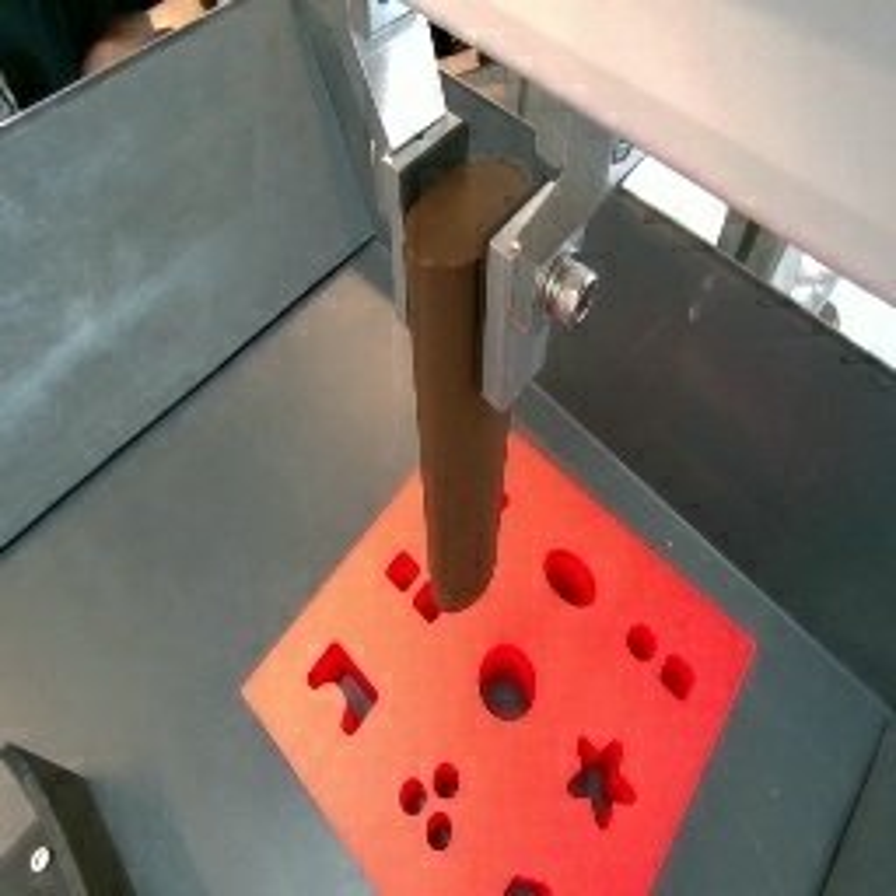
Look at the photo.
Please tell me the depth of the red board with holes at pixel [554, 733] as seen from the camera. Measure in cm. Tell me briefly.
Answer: Looks like 31.8 cm.
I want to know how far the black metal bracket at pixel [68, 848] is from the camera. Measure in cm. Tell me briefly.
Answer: Somewhere near 29.1 cm.
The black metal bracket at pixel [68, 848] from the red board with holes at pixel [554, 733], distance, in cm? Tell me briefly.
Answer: Roughly 27.1 cm in a straight line.
